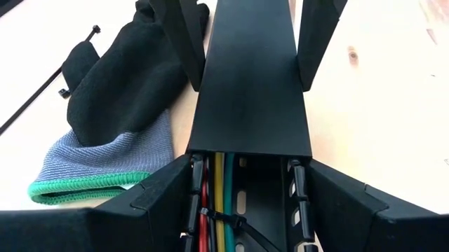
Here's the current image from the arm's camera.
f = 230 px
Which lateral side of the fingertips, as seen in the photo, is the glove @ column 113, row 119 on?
left
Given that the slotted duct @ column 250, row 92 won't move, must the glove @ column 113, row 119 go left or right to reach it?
right
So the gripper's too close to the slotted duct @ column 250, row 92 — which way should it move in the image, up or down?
down
